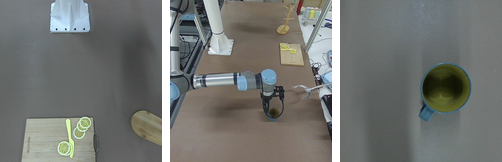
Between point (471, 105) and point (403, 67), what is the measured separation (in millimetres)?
174

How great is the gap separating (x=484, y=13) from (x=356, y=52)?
0.998ft

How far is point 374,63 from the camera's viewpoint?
13.84 inches

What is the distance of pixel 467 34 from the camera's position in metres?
0.350

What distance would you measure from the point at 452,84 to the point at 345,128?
252 mm

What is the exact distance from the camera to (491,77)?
0.346 meters

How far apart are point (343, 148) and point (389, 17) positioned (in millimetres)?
304

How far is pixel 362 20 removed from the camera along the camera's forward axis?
13.98 inches

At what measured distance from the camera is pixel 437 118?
13.55 inches

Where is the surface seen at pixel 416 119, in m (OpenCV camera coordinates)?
(-0.011, 0.084, 0.345)

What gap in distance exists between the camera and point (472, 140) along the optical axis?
1.116 feet

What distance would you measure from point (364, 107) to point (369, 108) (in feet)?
0.036

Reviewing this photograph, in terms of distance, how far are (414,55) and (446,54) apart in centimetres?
7.1

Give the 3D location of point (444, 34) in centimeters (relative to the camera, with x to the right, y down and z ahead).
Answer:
(5.3, -10.6, 35.1)

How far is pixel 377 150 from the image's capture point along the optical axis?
343 millimetres

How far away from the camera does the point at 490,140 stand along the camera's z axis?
339 mm

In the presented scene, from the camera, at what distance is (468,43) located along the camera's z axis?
349 millimetres

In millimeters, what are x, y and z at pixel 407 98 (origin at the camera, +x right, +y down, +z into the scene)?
(-30, 38, 348)
